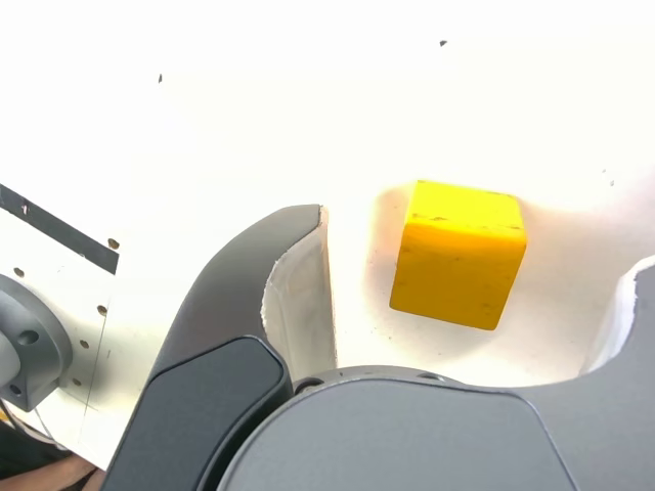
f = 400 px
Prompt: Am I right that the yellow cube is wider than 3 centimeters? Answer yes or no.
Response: Yes

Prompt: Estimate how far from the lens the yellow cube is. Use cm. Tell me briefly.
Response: In this image, the depth of the yellow cube is roughly 14.1 centimeters.

